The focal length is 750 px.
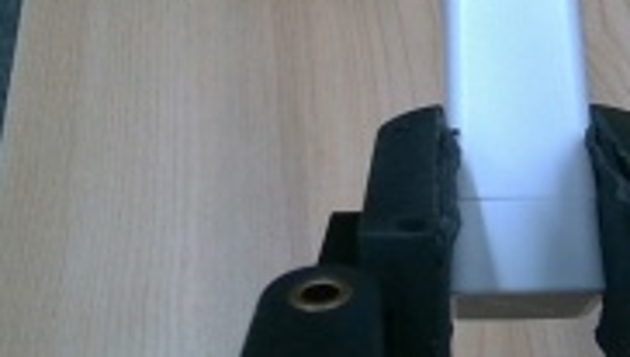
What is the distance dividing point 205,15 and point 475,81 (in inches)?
6.78

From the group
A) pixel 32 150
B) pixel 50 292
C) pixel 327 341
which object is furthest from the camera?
pixel 32 150

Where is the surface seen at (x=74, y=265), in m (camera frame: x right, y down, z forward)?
(-0.063, 0.023, 0.221)

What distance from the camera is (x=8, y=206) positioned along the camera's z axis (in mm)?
232

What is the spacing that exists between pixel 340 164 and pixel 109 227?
0.07 metres

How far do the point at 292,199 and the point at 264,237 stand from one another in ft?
0.04

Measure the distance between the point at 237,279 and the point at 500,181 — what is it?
129mm

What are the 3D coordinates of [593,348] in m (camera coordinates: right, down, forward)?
(0.072, 0.044, 0.189)

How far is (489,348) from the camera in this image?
193mm

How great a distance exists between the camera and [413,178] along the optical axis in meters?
0.08

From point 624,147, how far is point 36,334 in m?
0.17

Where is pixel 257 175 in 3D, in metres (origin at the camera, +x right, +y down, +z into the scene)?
(-0.015, -0.001, 0.226)

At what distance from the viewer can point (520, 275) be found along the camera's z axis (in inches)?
3.53

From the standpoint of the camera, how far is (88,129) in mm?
240

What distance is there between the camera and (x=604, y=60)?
0.23 meters

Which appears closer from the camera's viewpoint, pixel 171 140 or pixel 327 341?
pixel 327 341

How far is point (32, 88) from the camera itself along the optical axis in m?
0.25

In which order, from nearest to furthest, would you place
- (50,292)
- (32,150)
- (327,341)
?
(327,341)
(50,292)
(32,150)

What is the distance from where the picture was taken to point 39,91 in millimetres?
250

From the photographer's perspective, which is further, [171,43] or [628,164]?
[171,43]

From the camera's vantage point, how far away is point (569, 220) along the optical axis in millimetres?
91

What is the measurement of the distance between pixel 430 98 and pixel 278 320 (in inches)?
6.68
